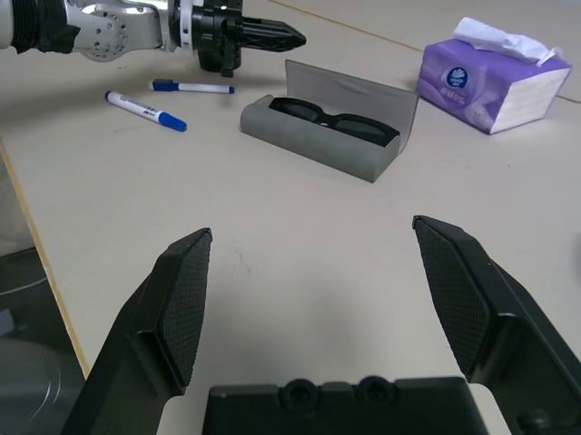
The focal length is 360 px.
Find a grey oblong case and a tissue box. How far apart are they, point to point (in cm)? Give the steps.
Grey oblong case: at (339, 92), depth ~ 37.9 cm
Tissue box: at (495, 91), depth ~ 36.1 cm
Offset across the image ~ 15.6 cm
Depth offset = 37.9 - 36.1 = 1.8 cm
Total distance = sqrt(offset across the image**2 + depth offset**2) = sqrt(15.6**2 + 1.8**2) = 15.7 cm
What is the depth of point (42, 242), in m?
0.260
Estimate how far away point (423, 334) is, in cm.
21.1
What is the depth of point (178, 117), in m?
0.405
